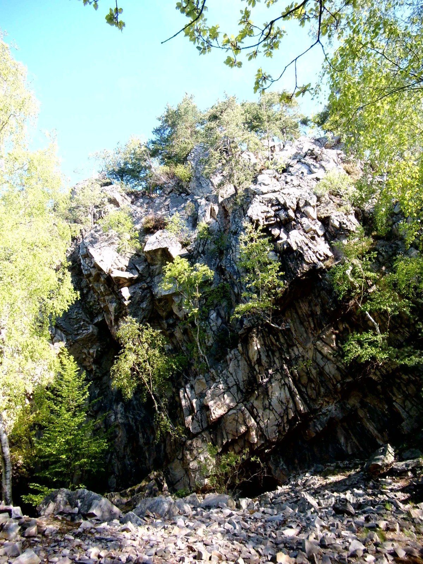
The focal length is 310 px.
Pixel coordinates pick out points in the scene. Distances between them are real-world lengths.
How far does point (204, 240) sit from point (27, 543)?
841 inches

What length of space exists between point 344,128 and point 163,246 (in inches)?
709

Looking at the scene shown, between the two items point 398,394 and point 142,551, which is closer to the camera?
point 142,551

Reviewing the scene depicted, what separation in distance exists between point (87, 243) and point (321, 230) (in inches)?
777

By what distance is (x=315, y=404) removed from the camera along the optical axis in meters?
15.7

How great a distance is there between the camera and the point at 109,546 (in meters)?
4.73

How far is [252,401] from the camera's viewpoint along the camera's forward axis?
16.4 m

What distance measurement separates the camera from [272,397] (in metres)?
16.1

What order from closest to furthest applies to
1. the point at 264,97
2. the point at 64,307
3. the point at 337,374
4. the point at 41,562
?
1. the point at 41,562
2. the point at 64,307
3. the point at 337,374
4. the point at 264,97

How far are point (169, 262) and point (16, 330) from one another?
47.5 ft

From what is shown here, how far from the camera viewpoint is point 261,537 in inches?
210

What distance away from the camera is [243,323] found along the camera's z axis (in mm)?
18125

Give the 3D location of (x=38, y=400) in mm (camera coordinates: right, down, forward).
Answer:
(-10628, 7306, 18906)

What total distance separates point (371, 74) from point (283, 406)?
1418 centimetres

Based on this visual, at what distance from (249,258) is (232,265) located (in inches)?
115

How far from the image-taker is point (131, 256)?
86.2 ft

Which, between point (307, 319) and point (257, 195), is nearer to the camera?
point (307, 319)

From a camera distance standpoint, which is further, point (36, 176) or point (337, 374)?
point (337, 374)

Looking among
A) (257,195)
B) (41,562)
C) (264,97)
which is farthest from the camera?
(264,97)

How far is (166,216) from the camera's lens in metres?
28.4

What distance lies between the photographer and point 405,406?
14.3 metres

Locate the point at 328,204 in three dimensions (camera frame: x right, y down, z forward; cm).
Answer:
(750, -498, 1977)

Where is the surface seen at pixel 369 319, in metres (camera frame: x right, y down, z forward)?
(8.10, 1.94, 15.69)
